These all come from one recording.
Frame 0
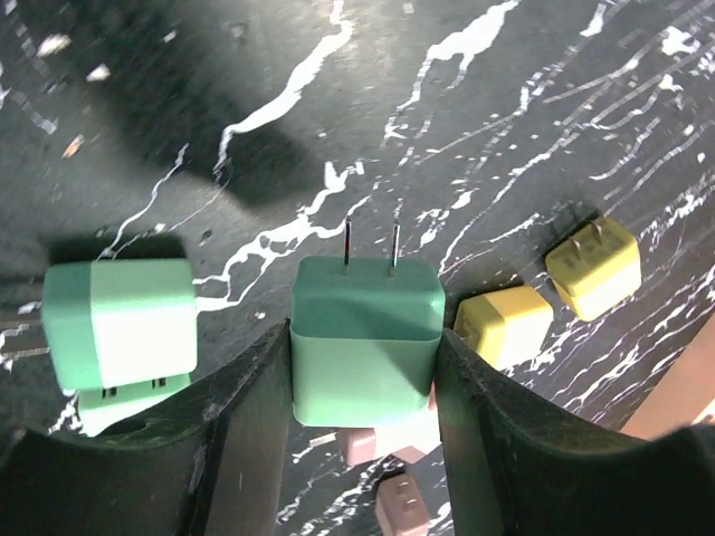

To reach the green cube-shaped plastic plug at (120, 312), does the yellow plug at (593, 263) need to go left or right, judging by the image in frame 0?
Left.
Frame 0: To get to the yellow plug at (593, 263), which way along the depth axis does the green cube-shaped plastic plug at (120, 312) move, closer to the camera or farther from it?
Farther.
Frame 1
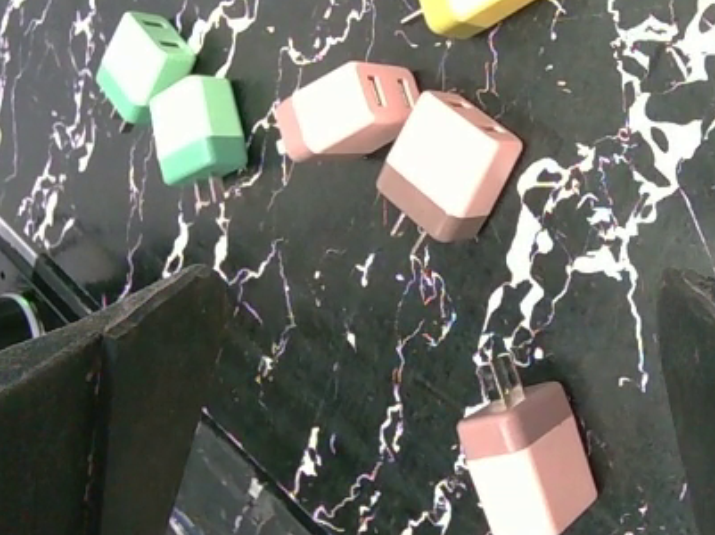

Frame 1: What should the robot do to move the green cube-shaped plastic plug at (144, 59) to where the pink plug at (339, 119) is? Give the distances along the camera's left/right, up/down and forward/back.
Right: 12 cm, down: 4 cm and back: 9 cm.
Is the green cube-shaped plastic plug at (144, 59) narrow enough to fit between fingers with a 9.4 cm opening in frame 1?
Yes.
